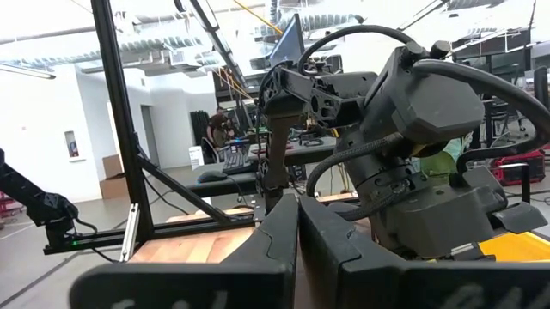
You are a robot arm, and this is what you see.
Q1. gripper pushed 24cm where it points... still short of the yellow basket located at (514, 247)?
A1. no

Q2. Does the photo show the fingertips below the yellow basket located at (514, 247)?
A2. no

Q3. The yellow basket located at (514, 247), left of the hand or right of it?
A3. right

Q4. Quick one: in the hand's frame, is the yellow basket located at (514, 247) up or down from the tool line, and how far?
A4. 15.5cm down

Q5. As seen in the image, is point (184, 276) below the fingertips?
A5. yes

